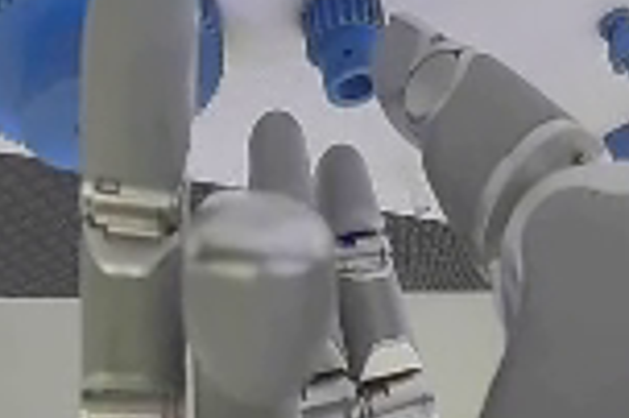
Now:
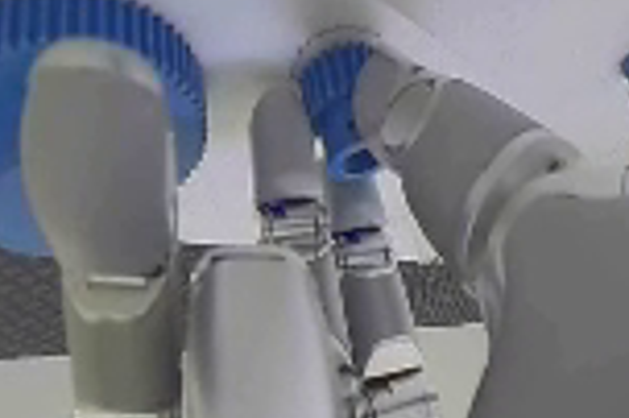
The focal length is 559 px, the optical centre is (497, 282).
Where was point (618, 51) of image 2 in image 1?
[595, 12]
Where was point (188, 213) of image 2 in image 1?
[201, 147]
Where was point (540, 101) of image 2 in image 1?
[523, 56]
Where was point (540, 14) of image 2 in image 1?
out of view
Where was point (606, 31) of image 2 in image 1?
out of view
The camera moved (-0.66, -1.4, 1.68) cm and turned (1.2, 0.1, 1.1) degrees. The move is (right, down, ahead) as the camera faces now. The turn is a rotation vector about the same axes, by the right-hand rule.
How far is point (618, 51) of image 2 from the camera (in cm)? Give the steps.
Same point in image 1: (595, 12)
Lens distortion: too large to triangulate
Depth by eye ≈ 17.4 cm
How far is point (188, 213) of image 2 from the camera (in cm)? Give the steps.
Same point in image 1: (201, 147)
Lens distortion: too large to triangulate
Depth by eye ≈ 16.3 cm
